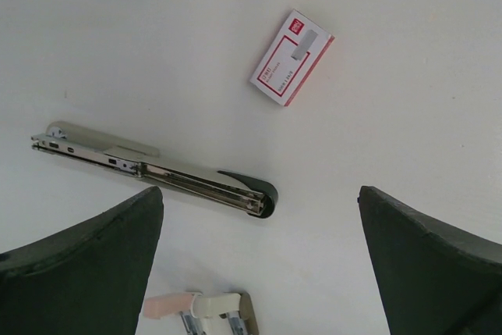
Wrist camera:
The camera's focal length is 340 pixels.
Q1. What's the distance from the claw tips to the red-and-white box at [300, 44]?
A1. approx. 16.4 centimeters

Q2. How should I move, left or right, to get my gripper in line with the stapler at [71, 140]?
A2. left

Q3. If we only count the gripper's forward direction, how far is the stapler at [71, 140] from the fingertips?
A3. approx. 17.1 centimeters

